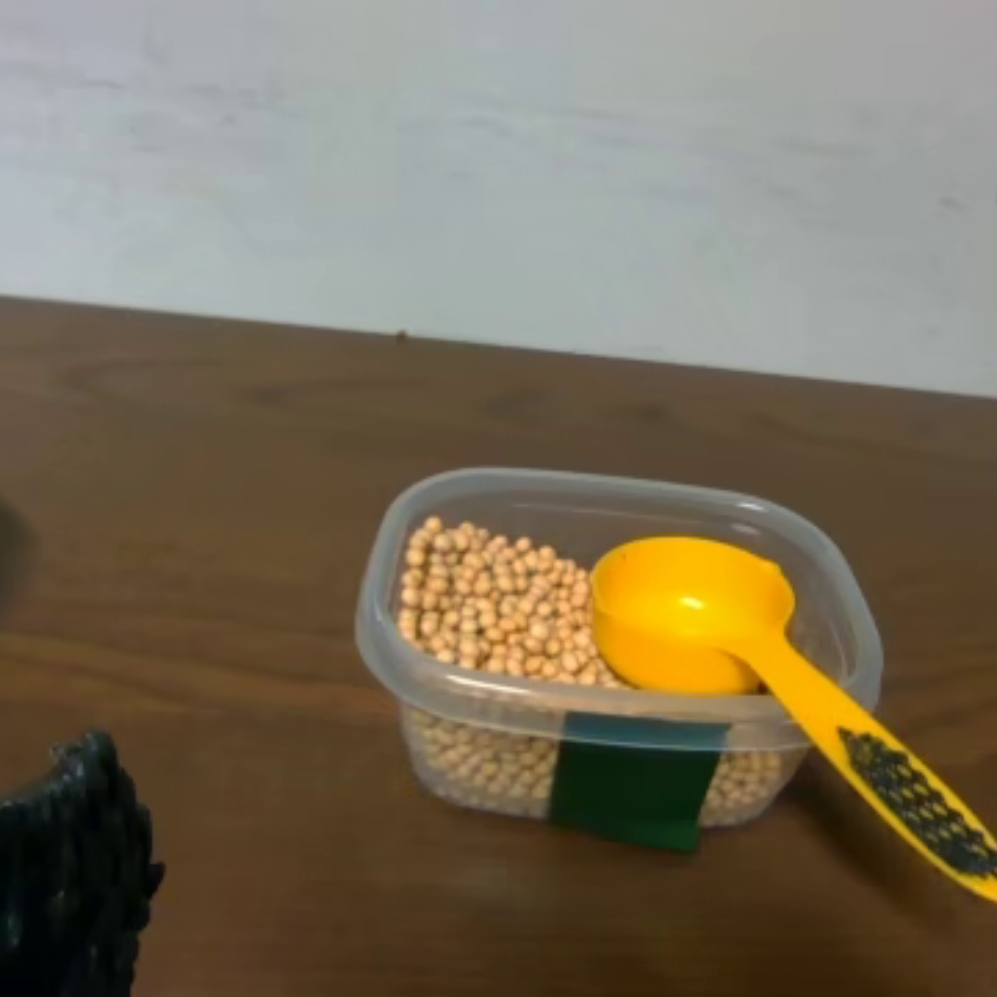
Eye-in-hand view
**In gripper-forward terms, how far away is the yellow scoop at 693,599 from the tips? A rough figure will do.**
Around 18 cm to go.

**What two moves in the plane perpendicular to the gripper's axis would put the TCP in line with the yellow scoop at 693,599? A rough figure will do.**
Move the gripper 4 cm right and 8 cm down.

